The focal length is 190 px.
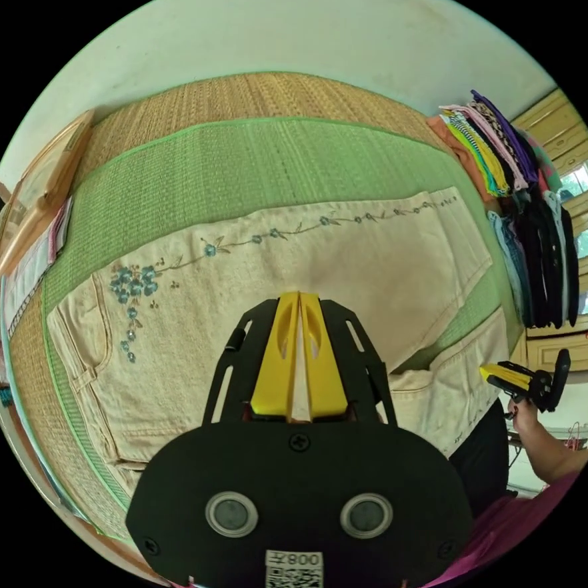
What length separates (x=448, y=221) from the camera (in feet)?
1.432

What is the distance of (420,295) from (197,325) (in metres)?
0.424

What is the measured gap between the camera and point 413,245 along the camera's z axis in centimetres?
37.1

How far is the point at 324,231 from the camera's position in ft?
1.064

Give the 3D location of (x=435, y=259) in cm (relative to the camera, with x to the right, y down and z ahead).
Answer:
(34.9, -9.1, 38.2)

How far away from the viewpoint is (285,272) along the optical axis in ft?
0.966

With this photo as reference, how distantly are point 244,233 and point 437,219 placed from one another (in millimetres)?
521

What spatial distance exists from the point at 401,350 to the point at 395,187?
0.404 m

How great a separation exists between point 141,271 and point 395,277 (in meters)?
0.460

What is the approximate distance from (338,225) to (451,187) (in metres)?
0.626

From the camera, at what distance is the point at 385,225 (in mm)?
362

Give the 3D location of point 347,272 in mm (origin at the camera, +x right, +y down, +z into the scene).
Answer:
(92, -38, 317)

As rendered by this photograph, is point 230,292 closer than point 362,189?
Yes

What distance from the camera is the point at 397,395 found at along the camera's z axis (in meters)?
0.287

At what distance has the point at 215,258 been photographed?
0.278 metres

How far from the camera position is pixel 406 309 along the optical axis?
331mm

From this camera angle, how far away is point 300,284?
29.5 cm

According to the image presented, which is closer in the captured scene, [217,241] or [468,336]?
[217,241]

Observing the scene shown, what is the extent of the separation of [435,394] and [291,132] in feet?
2.344

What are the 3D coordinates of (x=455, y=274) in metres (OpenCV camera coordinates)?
(0.436, -0.058, 0.394)
